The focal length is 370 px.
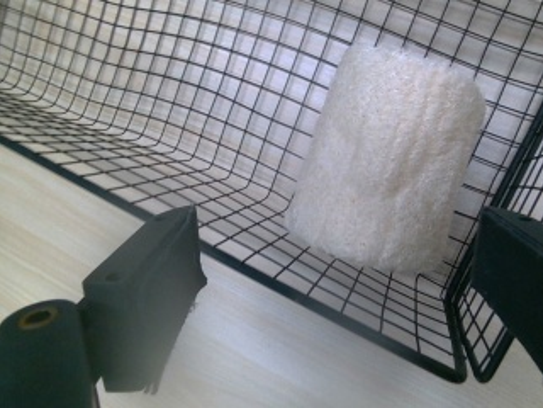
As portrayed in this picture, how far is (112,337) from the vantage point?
66mm

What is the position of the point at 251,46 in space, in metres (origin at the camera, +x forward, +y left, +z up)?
(0.209, 0.011, 0.089)

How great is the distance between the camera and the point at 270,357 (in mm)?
217

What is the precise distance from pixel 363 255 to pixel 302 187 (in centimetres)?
3.8

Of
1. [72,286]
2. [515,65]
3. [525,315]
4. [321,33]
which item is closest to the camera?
[525,315]

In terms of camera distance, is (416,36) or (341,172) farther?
(416,36)

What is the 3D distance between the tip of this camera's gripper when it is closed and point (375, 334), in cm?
3.7

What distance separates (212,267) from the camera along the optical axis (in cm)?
22.8

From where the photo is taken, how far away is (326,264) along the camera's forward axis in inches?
7.82

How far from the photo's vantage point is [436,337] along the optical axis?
0.590 feet

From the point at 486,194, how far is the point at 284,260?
0.360 feet

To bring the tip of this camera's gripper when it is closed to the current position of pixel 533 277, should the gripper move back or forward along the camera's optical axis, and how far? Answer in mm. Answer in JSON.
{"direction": "back", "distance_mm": 42}

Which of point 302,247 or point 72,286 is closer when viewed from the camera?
point 302,247

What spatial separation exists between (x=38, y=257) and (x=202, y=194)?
15.3 cm

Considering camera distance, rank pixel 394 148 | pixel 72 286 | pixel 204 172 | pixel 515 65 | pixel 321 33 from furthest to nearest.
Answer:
pixel 72 286
pixel 204 172
pixel 321 33
pixel 515 65
pixel 394 148

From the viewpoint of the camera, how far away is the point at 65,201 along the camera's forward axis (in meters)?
0.272

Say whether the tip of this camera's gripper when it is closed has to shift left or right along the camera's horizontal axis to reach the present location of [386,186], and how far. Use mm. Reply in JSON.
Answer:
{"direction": "right", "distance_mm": 21}

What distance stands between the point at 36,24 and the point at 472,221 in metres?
0.312

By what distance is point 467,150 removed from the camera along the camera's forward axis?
0.419 ft

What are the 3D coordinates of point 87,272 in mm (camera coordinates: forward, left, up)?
(268, 128, -48)

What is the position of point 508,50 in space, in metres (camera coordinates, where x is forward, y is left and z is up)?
(0.159, -0.109, 0.071)

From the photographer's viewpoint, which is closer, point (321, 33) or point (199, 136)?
point (321, 33)

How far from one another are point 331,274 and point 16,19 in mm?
287

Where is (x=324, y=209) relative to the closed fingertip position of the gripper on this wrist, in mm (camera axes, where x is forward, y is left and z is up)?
(23, -1, 4)

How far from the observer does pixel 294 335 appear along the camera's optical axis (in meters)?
0.210

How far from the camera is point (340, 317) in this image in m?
0.118
